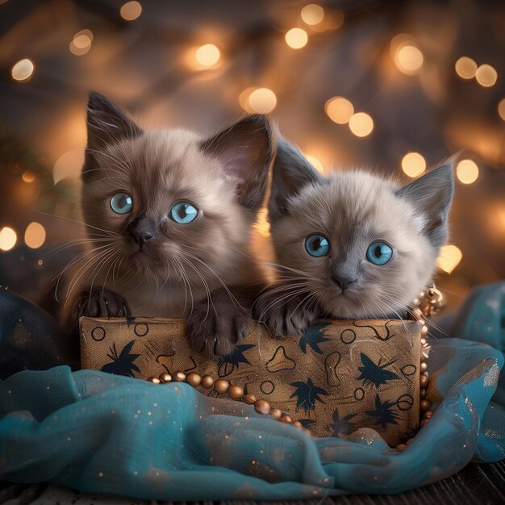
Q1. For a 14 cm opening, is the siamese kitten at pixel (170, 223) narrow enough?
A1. Yes.

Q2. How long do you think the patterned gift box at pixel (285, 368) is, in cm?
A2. 15.9 cm.

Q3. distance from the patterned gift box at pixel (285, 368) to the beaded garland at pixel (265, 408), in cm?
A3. 2.1 cm.

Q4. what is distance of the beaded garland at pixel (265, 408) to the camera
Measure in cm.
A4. 40.9 cm.

